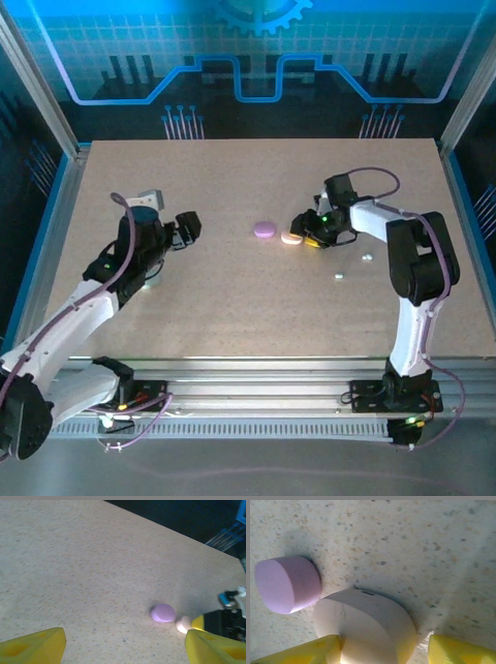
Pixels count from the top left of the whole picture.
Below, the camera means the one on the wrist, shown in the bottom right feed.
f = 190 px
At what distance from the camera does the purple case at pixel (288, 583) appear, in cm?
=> 11.7 cm
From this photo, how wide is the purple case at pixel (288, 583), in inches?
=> 1.5 in
